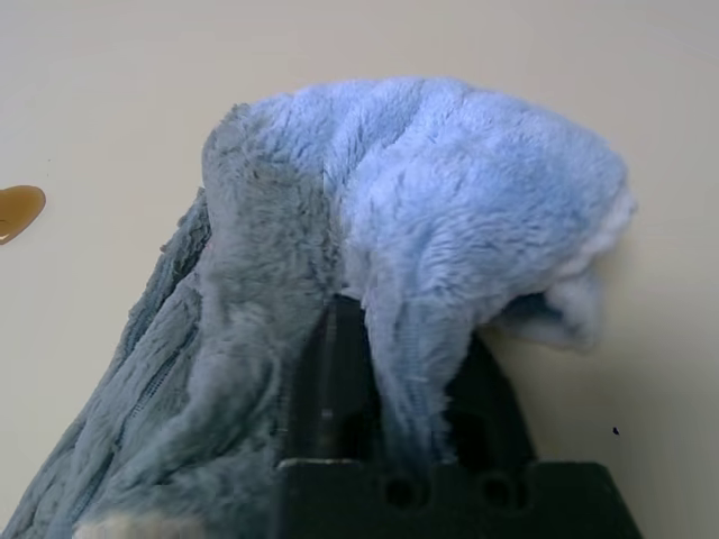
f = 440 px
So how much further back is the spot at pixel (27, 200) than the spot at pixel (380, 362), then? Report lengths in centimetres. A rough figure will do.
7 centimetres.
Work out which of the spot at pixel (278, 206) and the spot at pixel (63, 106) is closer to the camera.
The spot at pixel (278, 206).
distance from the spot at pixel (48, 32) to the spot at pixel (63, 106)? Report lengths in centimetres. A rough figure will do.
6 centimetres.
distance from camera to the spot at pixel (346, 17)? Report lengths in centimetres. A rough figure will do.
18 centimetres.
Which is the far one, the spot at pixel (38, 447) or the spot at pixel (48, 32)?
The spot at pixel (48, 32).
